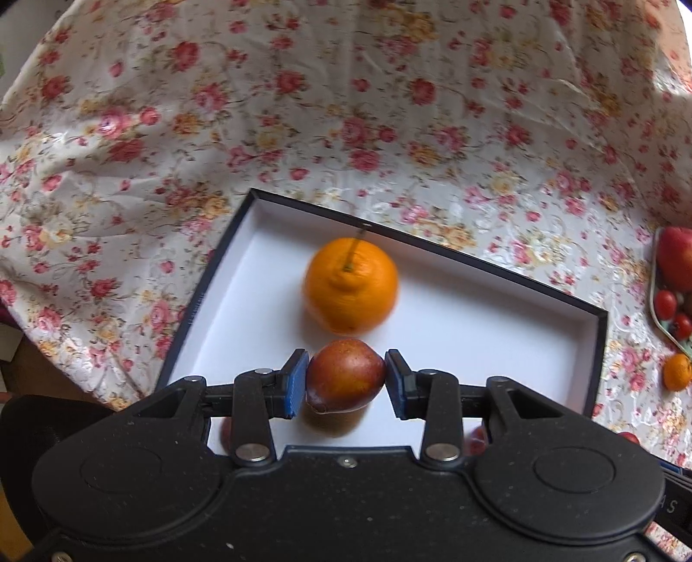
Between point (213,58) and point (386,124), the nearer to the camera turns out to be point (213,58).
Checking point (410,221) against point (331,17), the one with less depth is point (331,17).
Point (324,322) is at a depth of 215 millimeters.
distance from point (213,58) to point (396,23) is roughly 155 millimeters
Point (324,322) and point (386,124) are 193 millimeters apart.
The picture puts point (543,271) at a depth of 266 millimeters.
